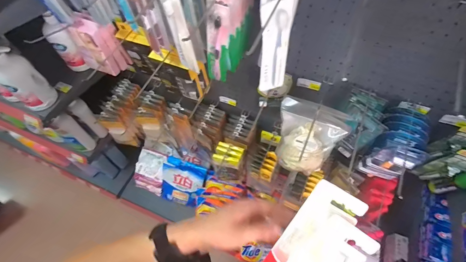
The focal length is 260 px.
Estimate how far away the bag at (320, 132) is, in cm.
67.1
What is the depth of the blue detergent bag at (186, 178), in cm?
125.5
